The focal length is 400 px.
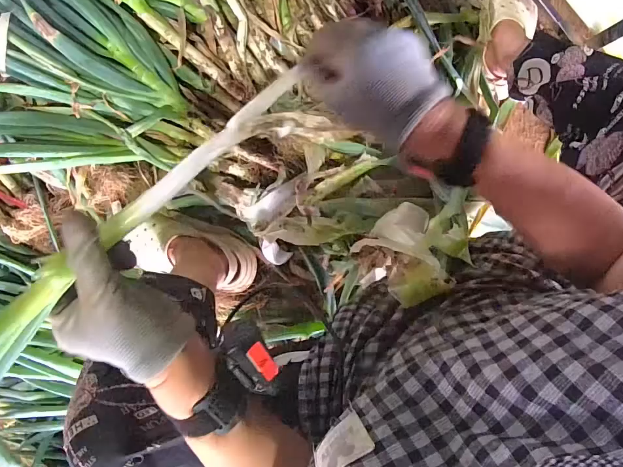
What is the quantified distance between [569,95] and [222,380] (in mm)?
554

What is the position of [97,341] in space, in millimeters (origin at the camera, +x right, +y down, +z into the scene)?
(-151, 70, 241)

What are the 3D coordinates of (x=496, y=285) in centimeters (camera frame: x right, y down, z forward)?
(18.3, 5.1, 36.6)

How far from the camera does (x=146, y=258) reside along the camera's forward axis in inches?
27.33

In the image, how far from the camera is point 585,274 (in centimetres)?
29.3

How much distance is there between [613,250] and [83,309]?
403 millimetres

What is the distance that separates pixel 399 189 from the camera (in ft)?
1.895

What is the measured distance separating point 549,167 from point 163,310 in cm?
31.2

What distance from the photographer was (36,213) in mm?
662

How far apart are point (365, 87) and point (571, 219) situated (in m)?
0.192

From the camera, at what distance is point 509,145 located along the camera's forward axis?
27.9 centimetres

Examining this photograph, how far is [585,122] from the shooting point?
1.458ft

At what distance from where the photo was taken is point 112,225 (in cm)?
26.8

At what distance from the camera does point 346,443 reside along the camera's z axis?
0.734 ft

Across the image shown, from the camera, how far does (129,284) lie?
9.94 inches

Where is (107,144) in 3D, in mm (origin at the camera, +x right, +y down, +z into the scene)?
(-387, -167, 669)
